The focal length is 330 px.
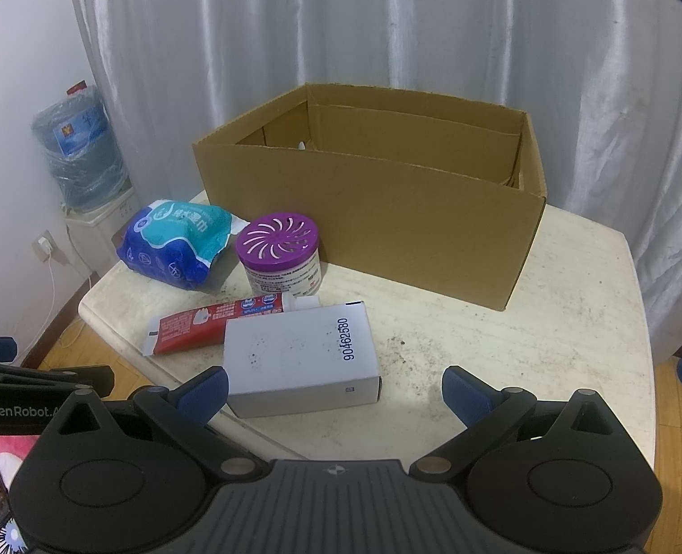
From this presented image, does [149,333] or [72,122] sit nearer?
[149,333]

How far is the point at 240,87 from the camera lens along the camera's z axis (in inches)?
21.23

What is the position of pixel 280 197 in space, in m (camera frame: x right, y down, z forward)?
(-0.052, -0.069, 0.277)

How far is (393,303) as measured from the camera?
27.1 cm

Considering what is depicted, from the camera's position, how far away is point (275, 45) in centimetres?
49.3

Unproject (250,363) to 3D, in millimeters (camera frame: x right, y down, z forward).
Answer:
(-56, 53, 196)

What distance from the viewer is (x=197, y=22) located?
44.8 centimetres

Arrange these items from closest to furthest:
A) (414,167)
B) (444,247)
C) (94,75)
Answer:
(414,167) < (444,247) < (94,75)

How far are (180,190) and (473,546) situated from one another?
85.6cm

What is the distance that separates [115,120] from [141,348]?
839 millimetres

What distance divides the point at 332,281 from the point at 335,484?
0.804 ft

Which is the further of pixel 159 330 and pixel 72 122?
pixel 72 122

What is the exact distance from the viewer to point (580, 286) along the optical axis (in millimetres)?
268

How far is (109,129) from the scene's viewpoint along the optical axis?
0.79 meters

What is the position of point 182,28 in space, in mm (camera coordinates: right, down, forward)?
(-307, -494, 465)

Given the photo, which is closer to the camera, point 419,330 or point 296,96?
point 419,330

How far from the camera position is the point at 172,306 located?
28.2 cm

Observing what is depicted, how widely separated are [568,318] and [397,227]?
0.17 meters

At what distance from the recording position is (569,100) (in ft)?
1.14

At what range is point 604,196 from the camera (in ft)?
1.24

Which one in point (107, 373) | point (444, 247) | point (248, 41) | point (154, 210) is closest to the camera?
point (107, 373)

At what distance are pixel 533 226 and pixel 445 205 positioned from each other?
0.207 ft

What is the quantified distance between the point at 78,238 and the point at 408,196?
4.213ft
